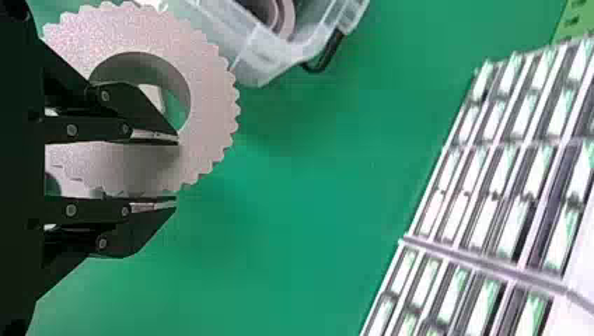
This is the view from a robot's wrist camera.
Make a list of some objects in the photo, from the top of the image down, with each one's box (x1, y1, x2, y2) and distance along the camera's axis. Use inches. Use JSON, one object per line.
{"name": "clear plastic bin", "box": [136, 0, 368, 87], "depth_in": 11.6}
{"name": "metal roller rack", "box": [360, 36, 594, 336], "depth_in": 13.9}

